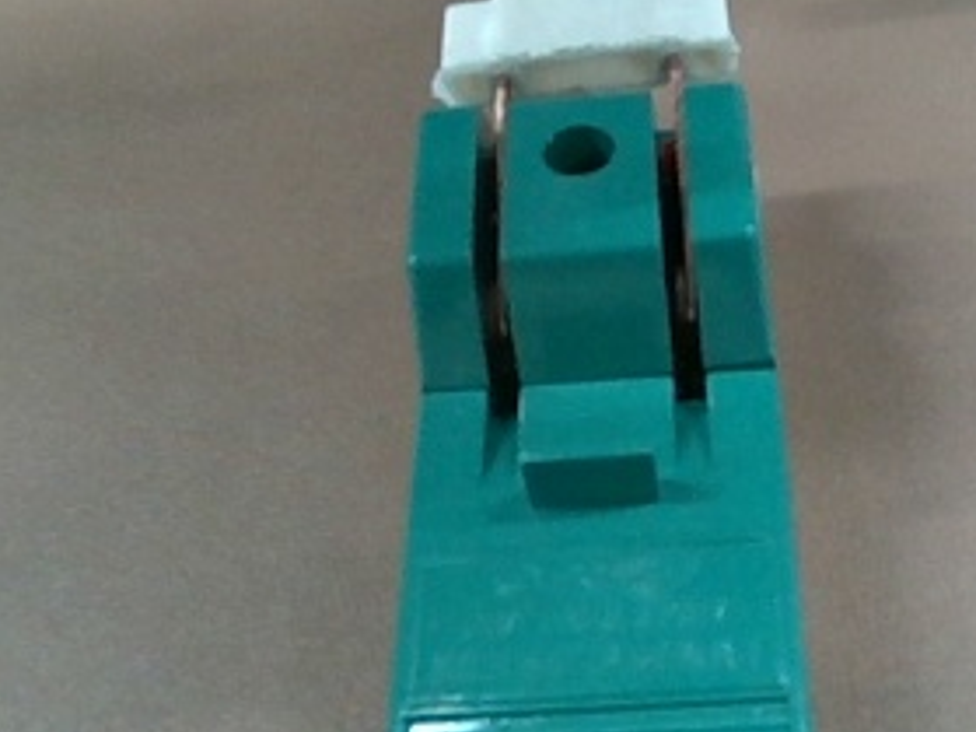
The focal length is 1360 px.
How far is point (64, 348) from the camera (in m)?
0.21
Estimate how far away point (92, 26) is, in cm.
26.4
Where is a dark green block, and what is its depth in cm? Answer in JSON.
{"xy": [599, 684], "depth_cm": 13.4}
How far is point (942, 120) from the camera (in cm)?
22.9
